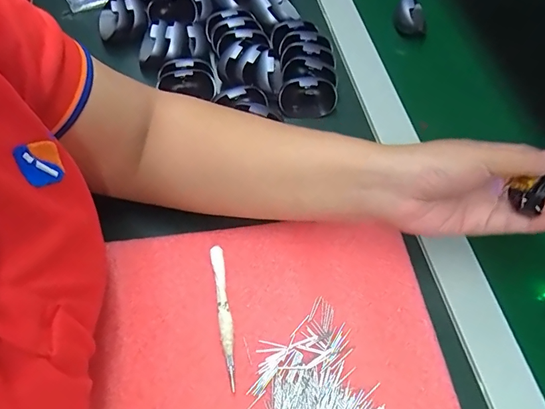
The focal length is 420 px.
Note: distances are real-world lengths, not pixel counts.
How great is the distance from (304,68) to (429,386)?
318mm

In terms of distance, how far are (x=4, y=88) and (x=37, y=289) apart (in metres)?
0.104

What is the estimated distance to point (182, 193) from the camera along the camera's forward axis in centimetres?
34.4

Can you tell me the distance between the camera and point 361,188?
297 millimetres

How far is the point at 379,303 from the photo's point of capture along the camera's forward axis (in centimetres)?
33.1

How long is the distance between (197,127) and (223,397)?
19.8cm

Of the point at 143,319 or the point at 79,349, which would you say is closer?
the point at 79,349

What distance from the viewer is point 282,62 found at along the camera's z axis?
0.458 m

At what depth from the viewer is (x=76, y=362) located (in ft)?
0.745

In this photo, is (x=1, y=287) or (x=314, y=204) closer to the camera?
(x=1, y=287)

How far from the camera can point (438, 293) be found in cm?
35.0

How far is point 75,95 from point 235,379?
223mm

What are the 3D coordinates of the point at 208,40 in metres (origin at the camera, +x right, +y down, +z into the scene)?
(-0.071, -0.184, 0.471)

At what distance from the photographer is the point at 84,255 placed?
0.252m

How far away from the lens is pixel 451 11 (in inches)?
21.02

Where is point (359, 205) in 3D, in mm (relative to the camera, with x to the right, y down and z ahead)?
(63, 1, 303)

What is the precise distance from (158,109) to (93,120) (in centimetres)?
5.4

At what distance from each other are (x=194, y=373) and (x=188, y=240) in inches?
4.21

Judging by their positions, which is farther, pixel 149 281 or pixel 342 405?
pixel 149 281

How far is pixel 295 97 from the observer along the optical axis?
435 mm

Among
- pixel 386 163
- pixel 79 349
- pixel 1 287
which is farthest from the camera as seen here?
pixel 386 163

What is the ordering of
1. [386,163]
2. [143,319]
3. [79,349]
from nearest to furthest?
[79,349] < [386,163] < [143,319]

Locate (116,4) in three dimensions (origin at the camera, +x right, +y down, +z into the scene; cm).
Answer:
(-17.5, -22.3, 47.1)
